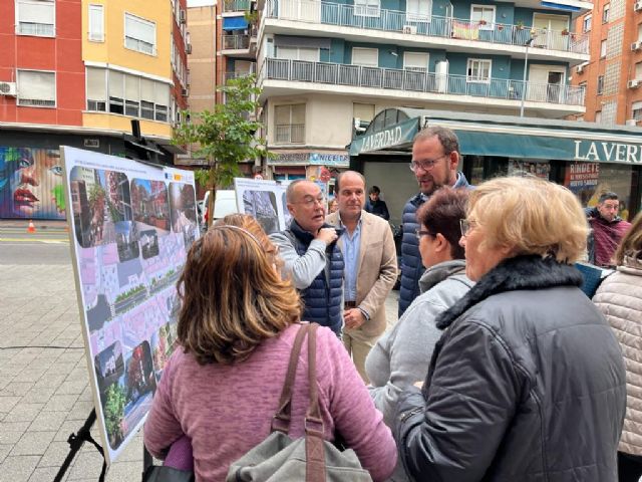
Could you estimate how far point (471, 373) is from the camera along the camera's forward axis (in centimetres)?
123

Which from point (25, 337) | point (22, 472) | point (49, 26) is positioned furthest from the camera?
point (49, 26)

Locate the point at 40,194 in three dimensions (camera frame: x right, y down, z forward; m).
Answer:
(-13.21, -2.20, 22.64)

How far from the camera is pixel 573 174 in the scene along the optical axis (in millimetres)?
8859

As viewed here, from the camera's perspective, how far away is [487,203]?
55.4 inches

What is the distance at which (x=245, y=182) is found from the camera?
4.98 meters

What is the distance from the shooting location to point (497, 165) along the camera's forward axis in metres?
8.18

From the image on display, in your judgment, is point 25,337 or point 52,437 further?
point 25,337

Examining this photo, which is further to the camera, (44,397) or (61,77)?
(61,77)

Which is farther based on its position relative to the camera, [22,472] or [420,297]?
[22,472]

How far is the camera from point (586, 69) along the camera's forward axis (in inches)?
1578

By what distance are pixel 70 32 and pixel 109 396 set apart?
25.0m

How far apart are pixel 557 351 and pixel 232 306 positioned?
870 millimetres

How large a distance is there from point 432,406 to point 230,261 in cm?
69

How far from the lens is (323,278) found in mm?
3225

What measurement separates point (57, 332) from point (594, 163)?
903 cm

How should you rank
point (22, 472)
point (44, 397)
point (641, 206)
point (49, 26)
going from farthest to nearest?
point (49, 26)
point (641, 206)
point (44, 397)
point (22, 472)

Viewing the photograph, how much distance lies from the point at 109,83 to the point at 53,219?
23.0ft

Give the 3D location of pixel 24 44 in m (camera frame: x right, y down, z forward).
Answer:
(-13.49, -8.93, 21.88)

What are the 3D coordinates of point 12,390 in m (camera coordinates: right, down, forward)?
(-2.71, 1.31, 4.22)

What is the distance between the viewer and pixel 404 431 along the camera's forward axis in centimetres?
142

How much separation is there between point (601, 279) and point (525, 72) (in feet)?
93.2

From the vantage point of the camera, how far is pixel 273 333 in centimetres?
136
